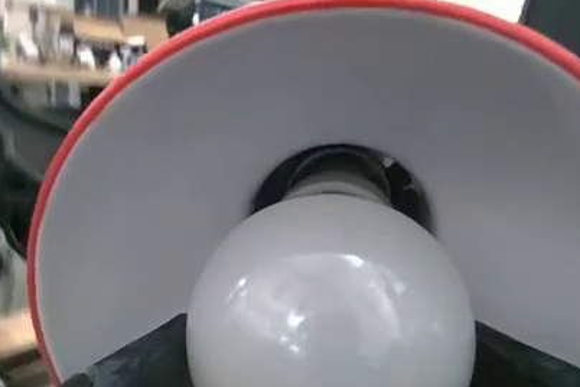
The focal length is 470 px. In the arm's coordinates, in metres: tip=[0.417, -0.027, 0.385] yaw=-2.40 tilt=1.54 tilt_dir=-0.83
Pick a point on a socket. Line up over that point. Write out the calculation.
Socket: pixel (341, 168)
Spot straight below the gripper: (325, 337)
Gap right in the picture ≈ 0.000 m
Gap up in the picture ≈ 0.021 m
Picture right, in the arm's axes = (cos(yaw), sin(yaw)) = (cos(-2.40), sin(-2.40)) = (-0.737, -0.675)
Picture up, in the arm's axes = (-sin(yaw), cos(yaw)) = (0.675, -0.737)
Move = gap right * picture right + gap up * picture up = 0.000 * (-0.737, -0.675) + 0.021 * (0.675, -0.737) = (0.014, -0.015) m
New position = tip + move = (0.417, -0.027) + (0.014, -0.015) = (0.431, -0.042) m
Length of the move = sqrt(0.014^2 + (-0.015)^2) = 0.021 m
Lined up to begin with (within 0.02 m)? 0.021 >= 0.02, so no
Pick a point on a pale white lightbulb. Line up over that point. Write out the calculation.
Pale white lightbulb: pixel (328, 335)
Spot straight below the gripper: (325, 337)
Gap right in the picture ≈ -0.005 m
Gap up in the picture ≈ -0.026 m
Picture right, in the arm's axes = (cos(yaw), sin(yaw)) = (cos(-2.40), sin(-2.40)) = (-0.737, -0.675)
Picture up, in the arm's axes = (-sin(yaw), cos(yaw)) = (0.675, -0.737)
Move = gap right * picture right + gap up * picture up = -0.005 * (-0.737, -0.675) + (-0.026) * (0.675, -0.737) = (-0.014, 0.023) m
New position = tip + move = (0.417, -0.027) + (-0.014, 0.023) = (0.403, -0.004) m
Length of the move = sqrt((-0.014)^2 + 0.023^2) = 0.027 m
Lined up to begin with (within 0.02 m)? 0.027 >= 0.02, so no
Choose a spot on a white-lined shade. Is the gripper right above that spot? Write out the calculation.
White-lined shade: pixel (550, 198)
Spot straight below the gripper: (325, 337)
Gap right in the picture ≈ 0.046 m
Gap up in the picture ≈ 0.007 m
Picture right, in the arm's axes = (cos(yaw), sin(yaw)) = (cos(-2.40), sin(-2.40)) = (-0.737, -0.675)
Picture up, in the arm's axes = (-sin(yaw), cos(yaw)) = (0.675, -0.737)
Move = gap right * picture right + gap up * picture up = 0.046 * (-0.737, -0.675) + 0.007 * (0.675, -0.737) = (-0.029, -0.036) m
New position = tip + move = (0.417, -0.027) + (-0.029, -0.036) = (0.388, -0.063) m
Length of the move = sqrt((-0.029)^2 + (-0.036)^2) = 0.046 m
Lined up (within 0.02 m)? 0.046 >= 0.02, so no
